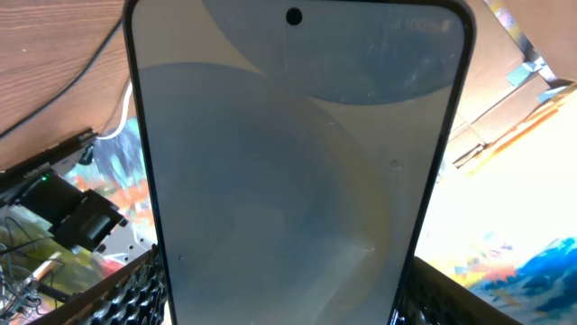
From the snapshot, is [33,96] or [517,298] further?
[517,298]

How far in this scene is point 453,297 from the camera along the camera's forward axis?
0.214 feet

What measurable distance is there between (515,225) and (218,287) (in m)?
1.261

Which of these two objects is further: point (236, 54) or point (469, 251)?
point (469, 251)

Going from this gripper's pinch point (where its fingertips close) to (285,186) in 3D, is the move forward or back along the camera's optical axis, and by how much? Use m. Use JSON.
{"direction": "back", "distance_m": 0.018}

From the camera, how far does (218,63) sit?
6.6 centimetres

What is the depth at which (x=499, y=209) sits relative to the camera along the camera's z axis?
1011 mm

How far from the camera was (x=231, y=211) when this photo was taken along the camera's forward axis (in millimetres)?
81

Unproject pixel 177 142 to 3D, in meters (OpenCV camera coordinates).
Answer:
(-0.028, -0.005, 0.074)

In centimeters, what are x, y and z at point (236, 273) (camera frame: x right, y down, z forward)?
(-1.6, 3.4, 9.0)

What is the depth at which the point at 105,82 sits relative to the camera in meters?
0.487

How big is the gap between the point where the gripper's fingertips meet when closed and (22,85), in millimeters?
394

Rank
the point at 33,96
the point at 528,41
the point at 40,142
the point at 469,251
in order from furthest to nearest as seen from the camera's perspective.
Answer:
the point at 469,251
the point at 528,41
the point at 40,142
the point at 33,96

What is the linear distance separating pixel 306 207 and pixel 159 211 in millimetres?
42

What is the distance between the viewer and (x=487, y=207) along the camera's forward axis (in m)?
1.013

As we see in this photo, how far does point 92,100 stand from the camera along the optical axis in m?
0.492

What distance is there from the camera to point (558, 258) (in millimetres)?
1075

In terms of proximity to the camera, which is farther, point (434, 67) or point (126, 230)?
point (126, 230)

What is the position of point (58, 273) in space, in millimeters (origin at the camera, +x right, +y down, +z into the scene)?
(-1118, 536, 1401)

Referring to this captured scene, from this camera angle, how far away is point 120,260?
17.75 inches

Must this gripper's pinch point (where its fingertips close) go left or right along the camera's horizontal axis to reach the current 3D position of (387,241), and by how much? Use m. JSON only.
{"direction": "right", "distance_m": 0.028}

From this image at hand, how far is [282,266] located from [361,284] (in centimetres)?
2.4

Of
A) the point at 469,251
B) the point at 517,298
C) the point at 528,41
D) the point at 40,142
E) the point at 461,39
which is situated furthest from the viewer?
the point at 517,298

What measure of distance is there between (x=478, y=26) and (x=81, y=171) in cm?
140.4

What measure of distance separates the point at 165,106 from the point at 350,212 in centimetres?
5.4

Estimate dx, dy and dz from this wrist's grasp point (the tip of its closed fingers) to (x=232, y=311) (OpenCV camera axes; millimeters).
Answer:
(-18, 15, 1)

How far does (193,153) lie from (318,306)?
0.203ft
